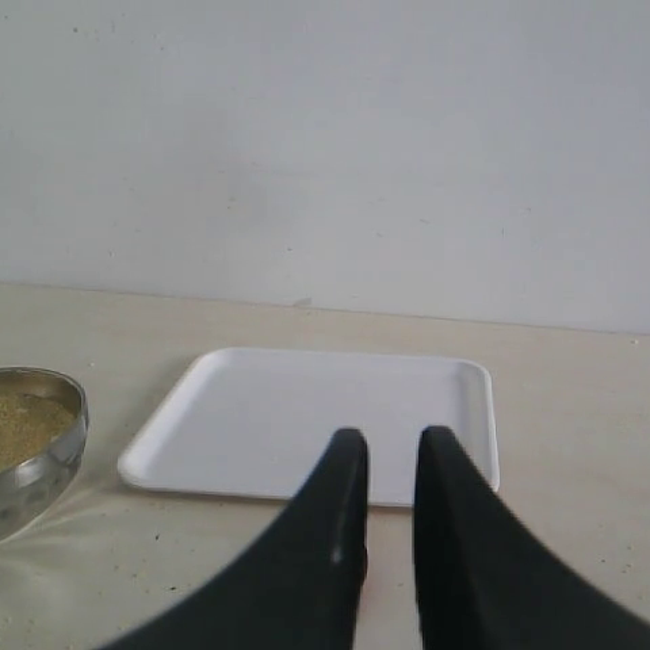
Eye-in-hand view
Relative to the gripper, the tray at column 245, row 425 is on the left.
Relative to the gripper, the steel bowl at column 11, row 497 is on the left.
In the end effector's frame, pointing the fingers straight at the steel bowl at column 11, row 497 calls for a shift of 21.1cm left and 16.2cm down.
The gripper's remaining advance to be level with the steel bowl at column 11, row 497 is 21.1cm.
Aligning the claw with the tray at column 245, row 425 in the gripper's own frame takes 11.3cm left and 20.2cm down.
